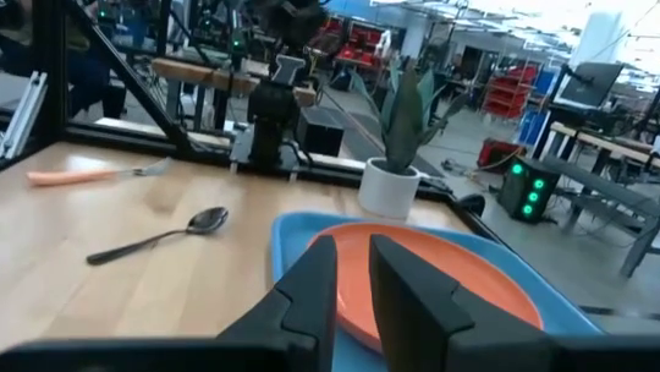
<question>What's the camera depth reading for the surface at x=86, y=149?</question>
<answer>By my estimate, the surface at x=86, y=149 is 61 cm from the camera.</answer>
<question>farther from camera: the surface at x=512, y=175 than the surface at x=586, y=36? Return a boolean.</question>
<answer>False</answer>
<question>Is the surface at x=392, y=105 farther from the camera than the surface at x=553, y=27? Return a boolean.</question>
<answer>False</answer>
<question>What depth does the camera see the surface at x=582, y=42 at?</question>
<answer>The surface at x=582, y=42 is at a depth of 476 cm.</answer>
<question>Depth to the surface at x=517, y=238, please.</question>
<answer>The surface at x=517, y=238 appears at a camera distance of 316 cm.</answer>
